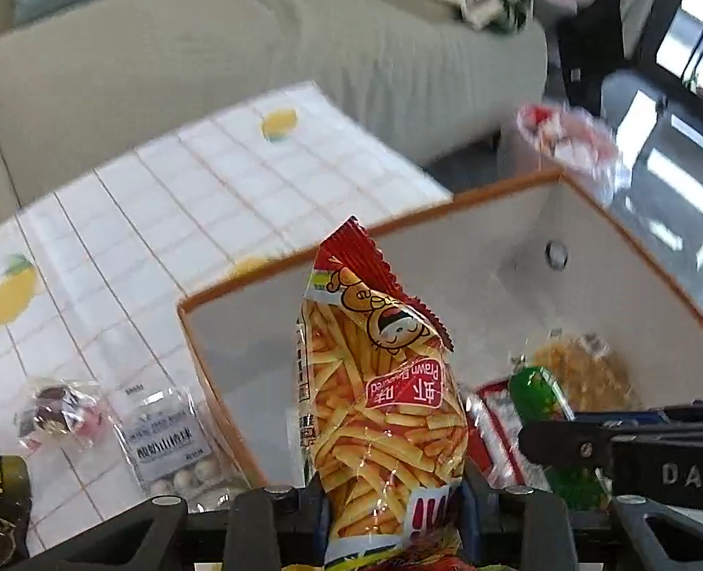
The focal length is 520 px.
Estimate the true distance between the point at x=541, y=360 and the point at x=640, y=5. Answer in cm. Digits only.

115

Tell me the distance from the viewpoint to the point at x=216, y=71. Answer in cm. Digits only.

62

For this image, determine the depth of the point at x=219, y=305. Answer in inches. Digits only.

11

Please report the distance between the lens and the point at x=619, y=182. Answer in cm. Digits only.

87

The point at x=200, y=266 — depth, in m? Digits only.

0.42

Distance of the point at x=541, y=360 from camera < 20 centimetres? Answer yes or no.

No

